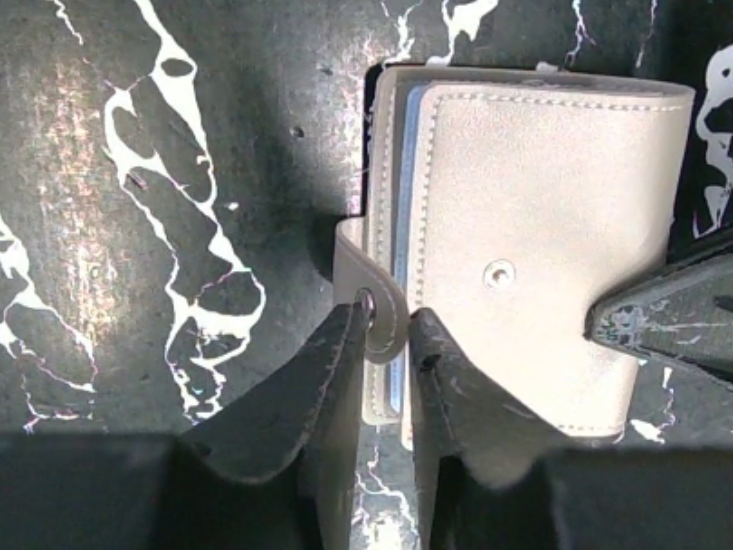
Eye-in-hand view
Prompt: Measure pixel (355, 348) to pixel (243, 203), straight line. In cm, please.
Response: They're about 8.1 centimetres apart.

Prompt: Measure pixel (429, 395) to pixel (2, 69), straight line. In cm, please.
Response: They're about 13.5 centimetres apart.

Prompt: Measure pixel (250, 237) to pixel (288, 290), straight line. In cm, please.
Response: They're about 1.8 centimetres apart.

